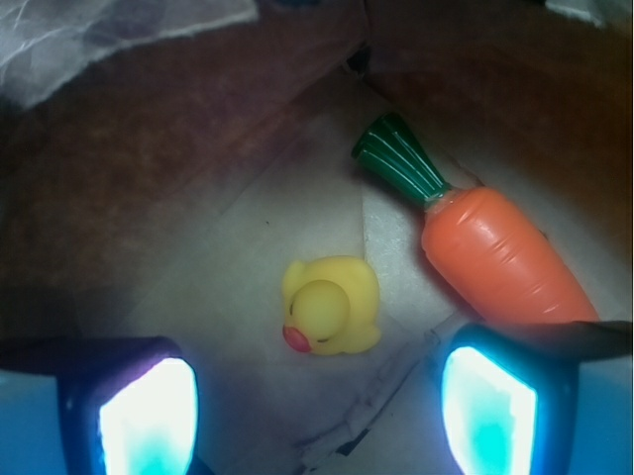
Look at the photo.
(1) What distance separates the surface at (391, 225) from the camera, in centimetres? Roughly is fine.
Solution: 12 cm.
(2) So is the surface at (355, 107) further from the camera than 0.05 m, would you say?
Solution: Yes.
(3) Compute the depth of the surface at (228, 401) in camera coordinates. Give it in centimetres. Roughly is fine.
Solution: 12 cm.
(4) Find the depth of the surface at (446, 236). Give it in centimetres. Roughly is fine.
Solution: 10 cm.
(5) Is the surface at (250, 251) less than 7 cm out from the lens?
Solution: No.
